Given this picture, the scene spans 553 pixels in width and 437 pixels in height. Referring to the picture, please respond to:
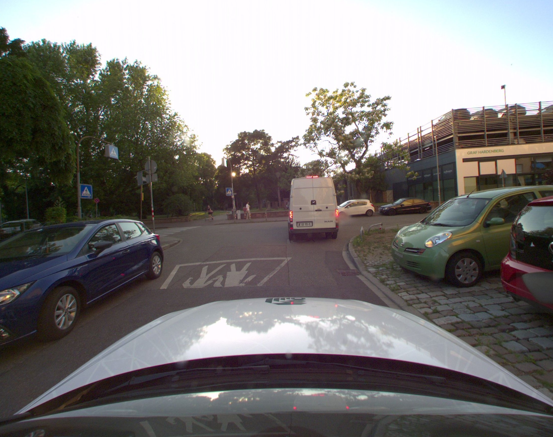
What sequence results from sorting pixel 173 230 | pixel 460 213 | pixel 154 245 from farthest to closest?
1. pixel 173 230
2. pixel 154 245
3. pixel 460 213

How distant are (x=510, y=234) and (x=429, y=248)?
1354 millimetres

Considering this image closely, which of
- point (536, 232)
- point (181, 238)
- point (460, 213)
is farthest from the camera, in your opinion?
point (181, 238)

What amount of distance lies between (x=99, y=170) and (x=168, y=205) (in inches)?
315

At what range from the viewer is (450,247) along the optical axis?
4082 mm

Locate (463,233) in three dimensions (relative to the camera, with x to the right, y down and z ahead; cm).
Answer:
(320, 25, 415)

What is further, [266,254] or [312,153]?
[312,153]

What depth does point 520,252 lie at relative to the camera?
2803 millimetres

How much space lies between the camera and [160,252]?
6023mm

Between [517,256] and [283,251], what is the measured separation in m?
5.90

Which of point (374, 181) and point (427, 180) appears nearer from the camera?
point (427, 180)

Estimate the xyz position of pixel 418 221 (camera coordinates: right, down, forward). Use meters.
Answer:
(3.18, 0.07, 5.42)

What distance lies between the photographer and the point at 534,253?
2.64 m

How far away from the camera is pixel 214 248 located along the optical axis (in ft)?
30.9

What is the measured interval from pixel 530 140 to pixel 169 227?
118 feet

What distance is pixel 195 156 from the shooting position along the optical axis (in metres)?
33.2

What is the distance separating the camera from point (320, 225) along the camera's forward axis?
9437 mm

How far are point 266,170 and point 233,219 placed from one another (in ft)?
58.8

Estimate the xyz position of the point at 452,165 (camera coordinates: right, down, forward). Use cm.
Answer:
(1800, -534, 2441)

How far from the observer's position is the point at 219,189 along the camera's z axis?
217 feet

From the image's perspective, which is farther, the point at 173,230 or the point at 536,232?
the point at 173,230

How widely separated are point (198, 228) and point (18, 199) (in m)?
36.0

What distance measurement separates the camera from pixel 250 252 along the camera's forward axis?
8094mm
